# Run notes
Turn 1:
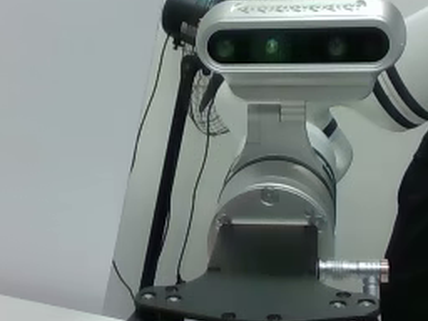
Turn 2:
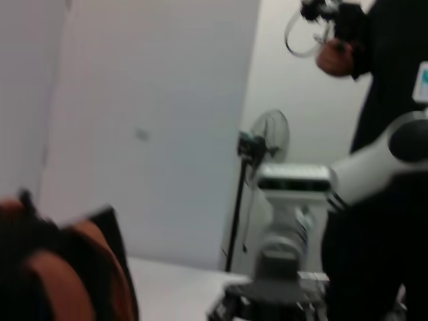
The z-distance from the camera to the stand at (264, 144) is 281.9 centimeters.
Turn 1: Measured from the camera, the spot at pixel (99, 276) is 87.3 centimeters away.
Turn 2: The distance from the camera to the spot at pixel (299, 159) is 282.3 centimeters.
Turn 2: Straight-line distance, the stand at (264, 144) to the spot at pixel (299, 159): 26.7 centimeters.
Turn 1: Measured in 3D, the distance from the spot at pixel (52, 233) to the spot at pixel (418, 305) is 36.8 centimeters.
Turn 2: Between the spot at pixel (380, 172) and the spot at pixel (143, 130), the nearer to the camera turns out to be the spot at pixel (380, 172).
